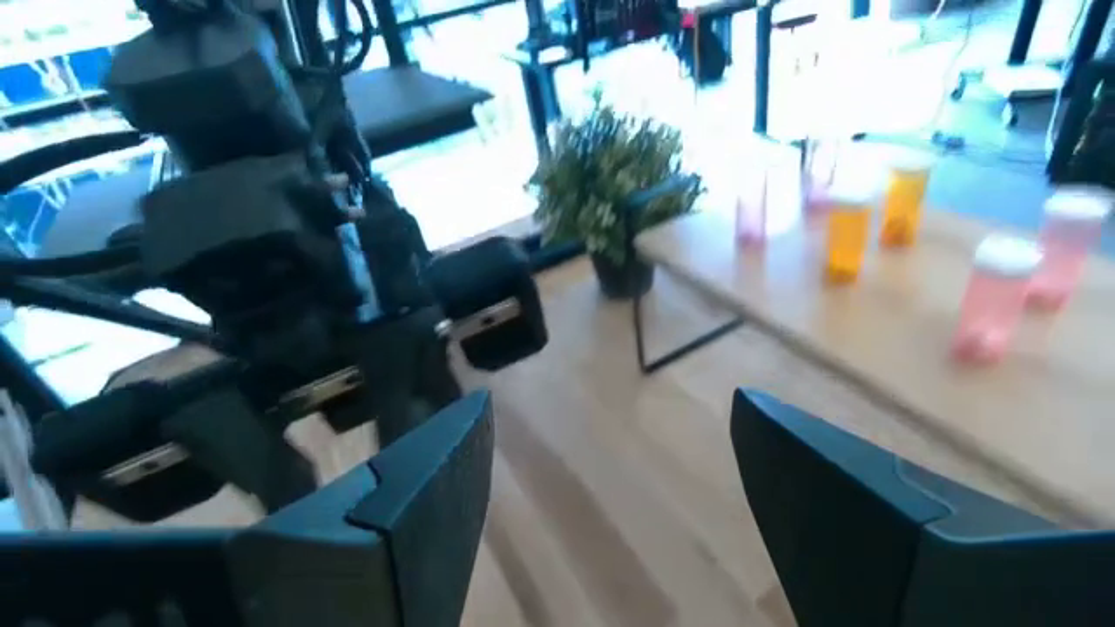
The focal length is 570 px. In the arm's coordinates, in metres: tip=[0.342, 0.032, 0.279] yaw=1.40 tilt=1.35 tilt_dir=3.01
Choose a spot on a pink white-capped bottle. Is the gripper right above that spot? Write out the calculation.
Pink white-capped bottle: pixel (1007, 255)
Where the gripper would land: below the image
Error right in the image ~ 0.187 m
Error up in the image ~ 0.161 m
Image right, in the arm's axes = (cos(yaw), sin(yaw)) = (cos(1.40), sin(1.40)) = (0.170, 0.985)
Image up, in the arm's axes = (-sin(yaw), cos(yaw)) = (-0.985, 0.170)
Move = error right * image right + error up * image up = 0.187 * (0.170, 0.985) + 0.161 * (-0.985, 0.170) = (-0.127, 0.212) m
Target = tip + move = (0.342, 0.032) + (-0.127, 0.212) = (0.215, 0.244) m
Length of the move = sqrt((-0.127)**2 + 0.212**2) = 0.247 m
Lined up (within 0.02 m)? 0.247 >= 0.02, so no
